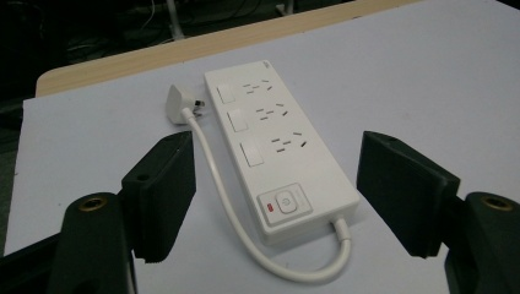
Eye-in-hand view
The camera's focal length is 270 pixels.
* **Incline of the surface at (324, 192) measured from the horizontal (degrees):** 1
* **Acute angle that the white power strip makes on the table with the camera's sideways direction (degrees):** 70
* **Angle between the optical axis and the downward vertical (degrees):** 38
